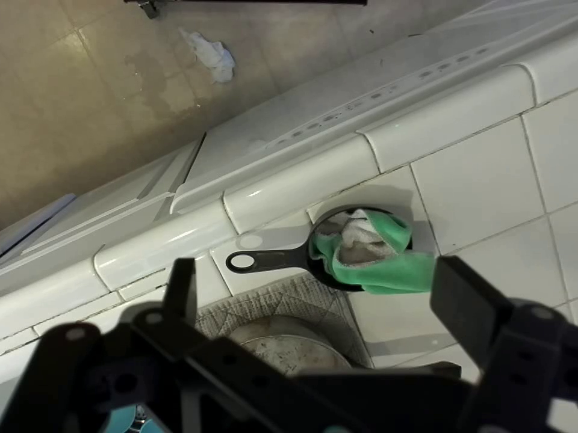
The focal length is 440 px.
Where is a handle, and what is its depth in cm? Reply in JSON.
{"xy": [270, 259], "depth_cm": 46.9}
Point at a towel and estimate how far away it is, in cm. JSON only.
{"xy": [360, 239], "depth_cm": 45.8}
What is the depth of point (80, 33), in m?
1.285
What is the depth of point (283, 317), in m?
0.481
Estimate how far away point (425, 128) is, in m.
0.424
